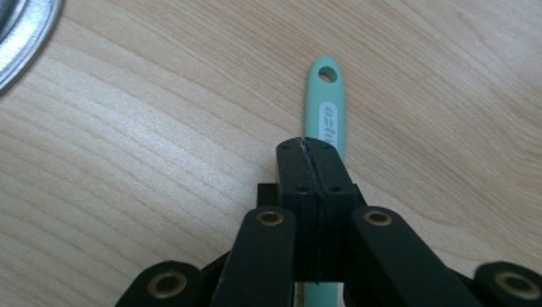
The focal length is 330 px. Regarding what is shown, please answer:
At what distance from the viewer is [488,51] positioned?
15.0cm

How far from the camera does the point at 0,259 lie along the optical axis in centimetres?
9.7

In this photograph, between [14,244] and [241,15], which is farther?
[241,15]

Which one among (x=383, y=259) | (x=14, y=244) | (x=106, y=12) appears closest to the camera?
(x=383, y=259)

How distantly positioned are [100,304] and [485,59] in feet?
0.596

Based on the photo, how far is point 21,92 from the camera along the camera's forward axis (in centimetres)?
11.0

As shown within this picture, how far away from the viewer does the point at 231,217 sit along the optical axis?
0.364 ft

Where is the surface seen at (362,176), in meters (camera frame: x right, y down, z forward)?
(0.034, 0.009, 0.123)

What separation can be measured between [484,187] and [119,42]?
15.3 centimetres

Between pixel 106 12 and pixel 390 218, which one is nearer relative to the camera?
pixel 390 218

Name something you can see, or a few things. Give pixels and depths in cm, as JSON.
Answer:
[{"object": "green handle", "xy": [327, 112], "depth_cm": 12.3}]

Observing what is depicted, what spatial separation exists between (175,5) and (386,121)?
9.7cm

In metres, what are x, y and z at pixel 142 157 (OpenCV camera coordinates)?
(-0.044, 0.001, 0.111)

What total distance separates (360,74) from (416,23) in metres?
0.042

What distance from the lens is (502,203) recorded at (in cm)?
13.0

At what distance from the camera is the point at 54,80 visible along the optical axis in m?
0.113

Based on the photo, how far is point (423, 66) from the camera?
14.1 cm

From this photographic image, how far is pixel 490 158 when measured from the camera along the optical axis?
135mm
